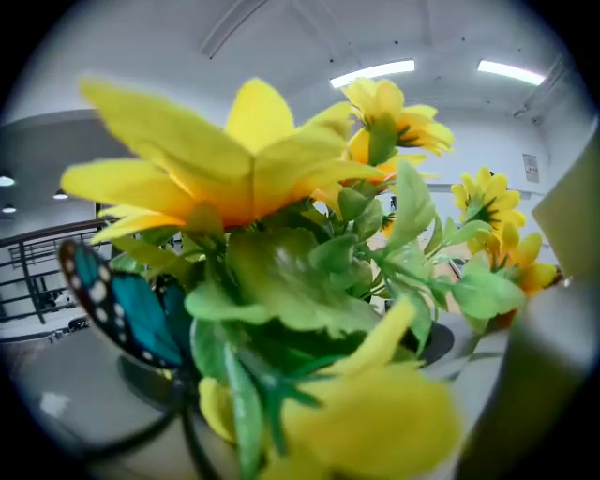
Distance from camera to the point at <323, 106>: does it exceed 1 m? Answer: Yes
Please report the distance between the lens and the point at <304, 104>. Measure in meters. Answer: 2.370
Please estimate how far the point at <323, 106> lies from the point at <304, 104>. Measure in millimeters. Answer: 434
